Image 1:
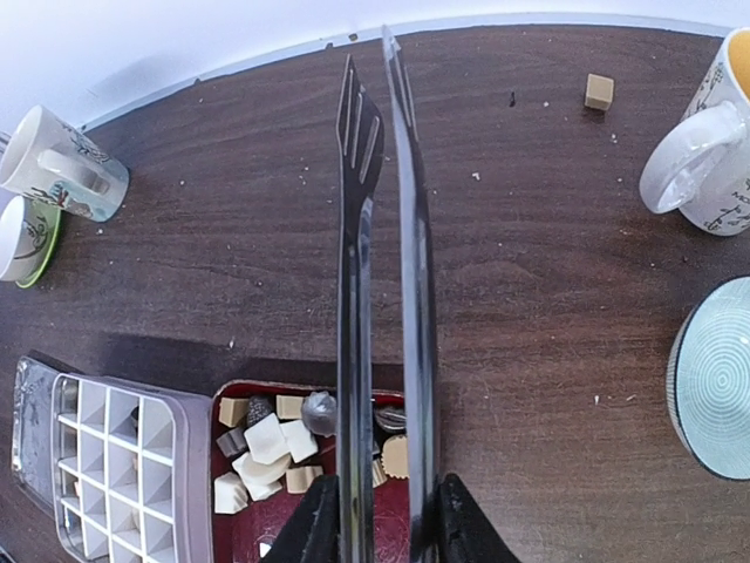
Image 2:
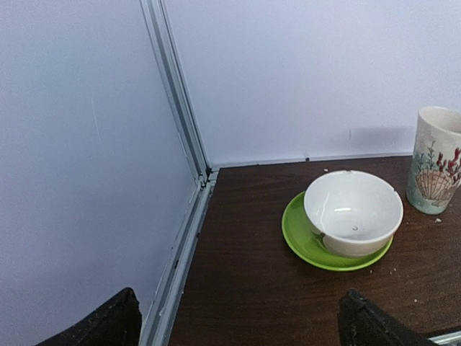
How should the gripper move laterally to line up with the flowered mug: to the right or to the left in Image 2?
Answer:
Right
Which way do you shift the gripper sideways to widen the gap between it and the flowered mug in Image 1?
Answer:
Right
